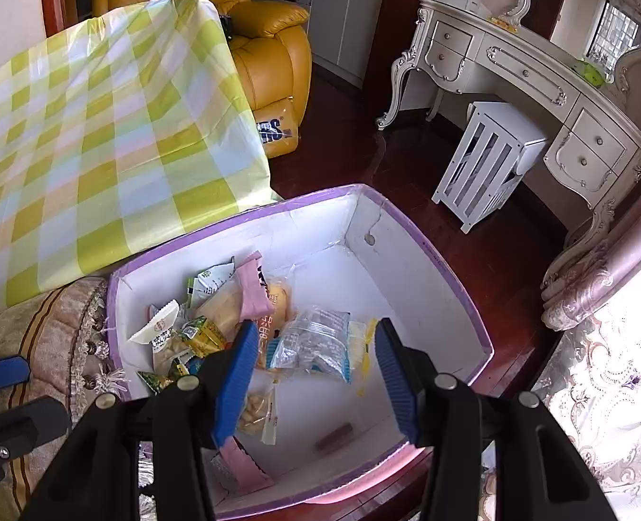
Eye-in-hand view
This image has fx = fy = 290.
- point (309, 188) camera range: 1179 millimetres
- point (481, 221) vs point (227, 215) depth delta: 938 millimetres
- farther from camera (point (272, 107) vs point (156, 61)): Point (272, 107)
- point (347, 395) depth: 303 millimetres
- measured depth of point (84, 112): 335 millimetres
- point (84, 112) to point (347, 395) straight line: 600 millimetres
